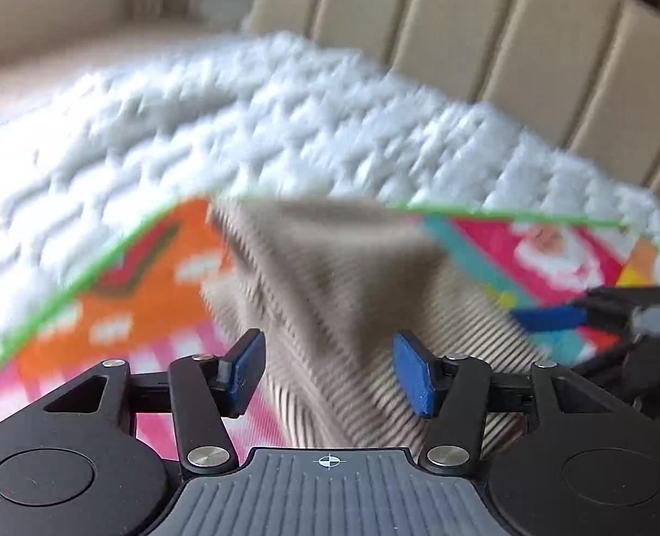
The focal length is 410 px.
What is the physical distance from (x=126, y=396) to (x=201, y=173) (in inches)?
12.46

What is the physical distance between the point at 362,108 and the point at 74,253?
0.424m

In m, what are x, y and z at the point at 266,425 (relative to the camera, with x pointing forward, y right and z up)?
(0.213, -0.035, -0.088)

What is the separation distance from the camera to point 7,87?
66.1 centimetres

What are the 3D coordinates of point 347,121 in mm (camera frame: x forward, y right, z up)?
(503, 23, 189)

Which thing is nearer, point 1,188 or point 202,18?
point 1,188

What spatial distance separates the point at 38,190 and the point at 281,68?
17.42 inches

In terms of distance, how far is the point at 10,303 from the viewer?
0.222m

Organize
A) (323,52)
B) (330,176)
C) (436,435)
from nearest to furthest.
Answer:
(436,435) < (330,176) < (323,52)

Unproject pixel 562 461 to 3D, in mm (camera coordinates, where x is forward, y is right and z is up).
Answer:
(56, 39, -34)

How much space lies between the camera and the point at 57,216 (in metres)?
0.290

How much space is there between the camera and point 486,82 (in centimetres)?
64.3

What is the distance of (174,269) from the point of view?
274 mm

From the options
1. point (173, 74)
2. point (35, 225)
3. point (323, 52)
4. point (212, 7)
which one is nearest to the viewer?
point (35, 225)

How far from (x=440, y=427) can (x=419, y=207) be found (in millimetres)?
341

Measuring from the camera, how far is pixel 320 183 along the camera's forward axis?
39.0 cm

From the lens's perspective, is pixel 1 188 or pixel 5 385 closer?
pixel 5 385

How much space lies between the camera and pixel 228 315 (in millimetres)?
251

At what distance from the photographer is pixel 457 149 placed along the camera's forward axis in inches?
20.45

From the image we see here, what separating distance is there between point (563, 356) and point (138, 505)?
334 mm

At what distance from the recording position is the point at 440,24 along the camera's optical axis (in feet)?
2.050

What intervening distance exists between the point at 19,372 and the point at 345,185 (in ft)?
1.073

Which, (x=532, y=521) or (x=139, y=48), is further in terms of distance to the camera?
(x=139, y=48)
